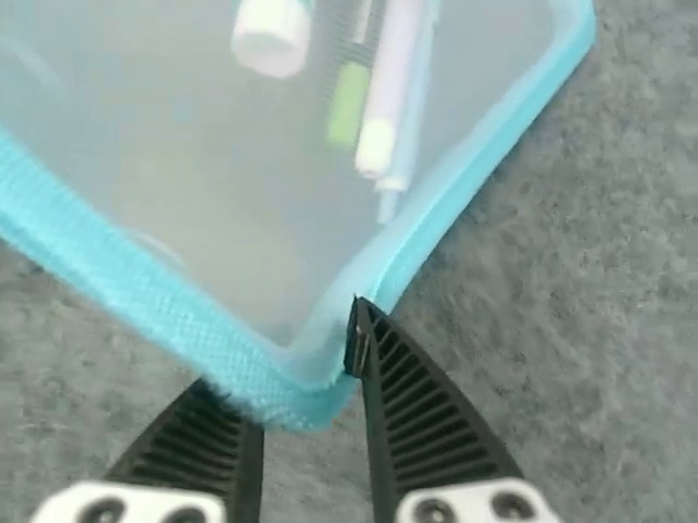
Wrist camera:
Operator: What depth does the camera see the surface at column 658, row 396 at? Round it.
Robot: about 8 in
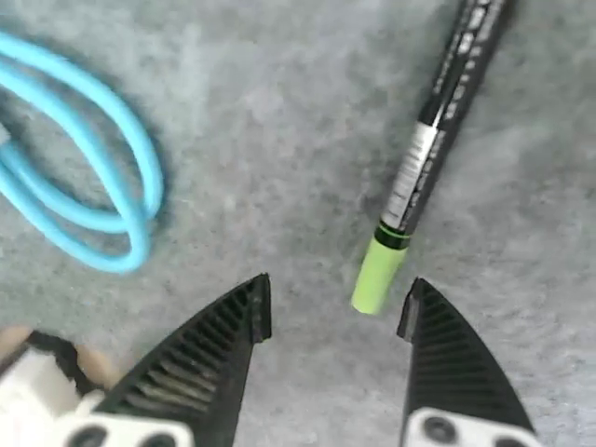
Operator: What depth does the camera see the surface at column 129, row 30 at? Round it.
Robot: about 4 in
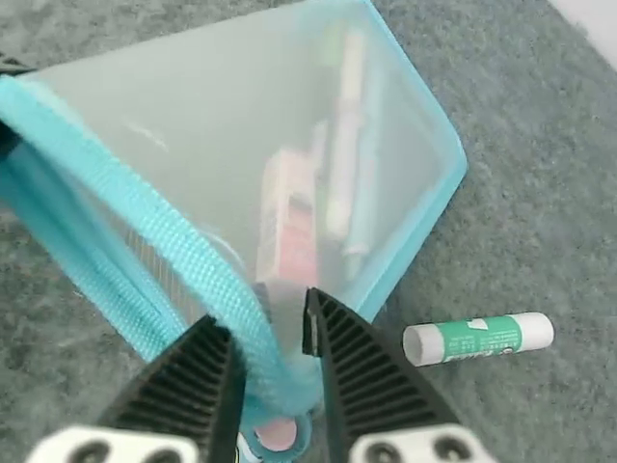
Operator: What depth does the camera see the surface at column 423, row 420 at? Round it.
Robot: about 3 in
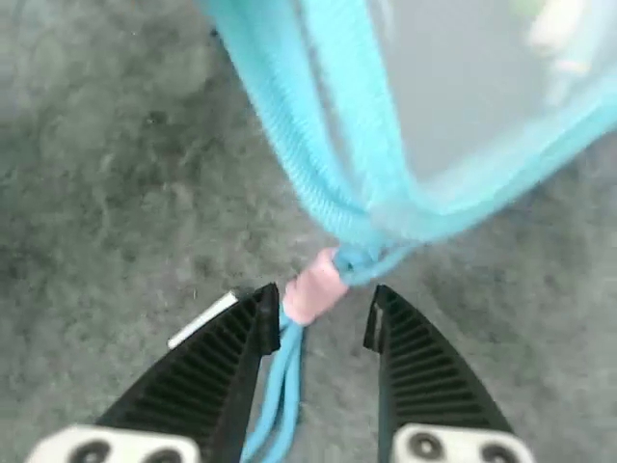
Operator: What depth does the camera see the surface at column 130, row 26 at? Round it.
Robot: about 6 in
